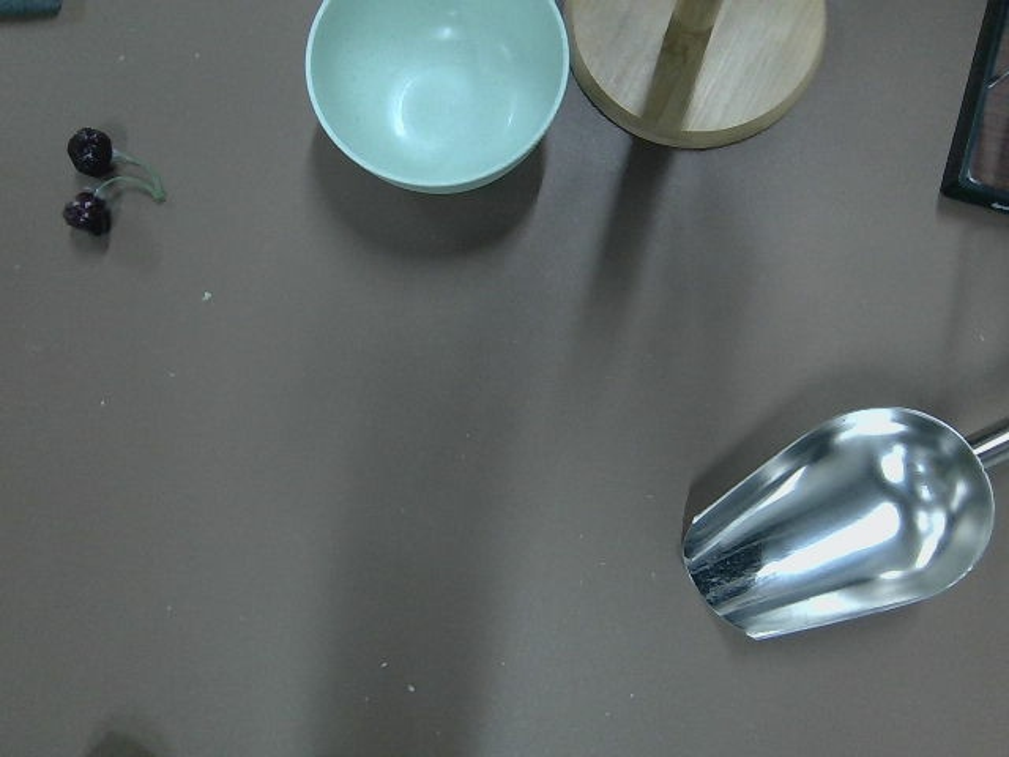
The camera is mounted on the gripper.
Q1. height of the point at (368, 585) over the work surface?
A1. 0mm

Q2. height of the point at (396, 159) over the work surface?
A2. 19mm

